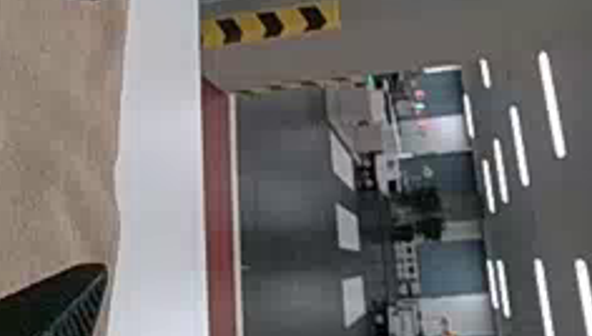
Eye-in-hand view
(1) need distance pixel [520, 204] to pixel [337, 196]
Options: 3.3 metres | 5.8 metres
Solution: 3.3 metres
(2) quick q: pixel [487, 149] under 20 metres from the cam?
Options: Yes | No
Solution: Yes
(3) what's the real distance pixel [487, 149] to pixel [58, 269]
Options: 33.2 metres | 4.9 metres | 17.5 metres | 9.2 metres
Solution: 9.2 metres
